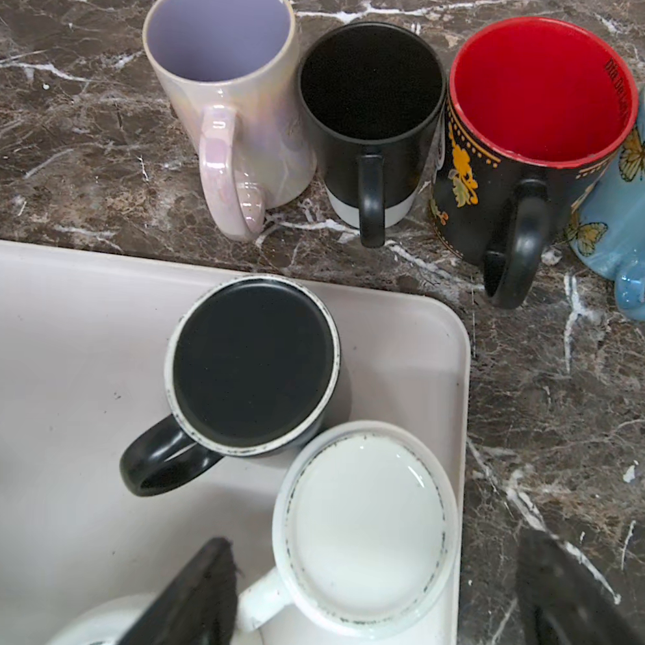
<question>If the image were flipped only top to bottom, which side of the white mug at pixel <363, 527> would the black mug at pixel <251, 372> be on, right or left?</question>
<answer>Left</answer>
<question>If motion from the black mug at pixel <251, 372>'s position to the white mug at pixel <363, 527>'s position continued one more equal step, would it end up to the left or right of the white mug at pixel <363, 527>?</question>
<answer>Right</answer>
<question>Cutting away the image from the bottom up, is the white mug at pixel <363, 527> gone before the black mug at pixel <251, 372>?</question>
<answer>Yes</answer>
